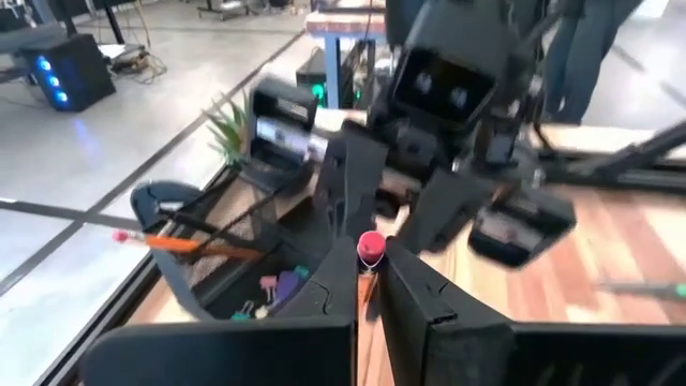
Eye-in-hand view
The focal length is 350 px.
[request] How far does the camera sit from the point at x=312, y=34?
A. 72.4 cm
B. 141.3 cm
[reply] B
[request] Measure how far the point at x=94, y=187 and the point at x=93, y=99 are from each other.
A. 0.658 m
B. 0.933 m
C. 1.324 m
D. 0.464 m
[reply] C
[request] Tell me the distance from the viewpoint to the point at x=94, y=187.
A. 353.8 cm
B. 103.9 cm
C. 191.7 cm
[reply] C
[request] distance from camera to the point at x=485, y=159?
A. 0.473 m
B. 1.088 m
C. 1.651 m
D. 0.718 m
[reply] A
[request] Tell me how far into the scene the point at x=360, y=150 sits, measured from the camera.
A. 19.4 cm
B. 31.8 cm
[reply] A
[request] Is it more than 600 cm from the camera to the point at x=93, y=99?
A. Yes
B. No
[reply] B
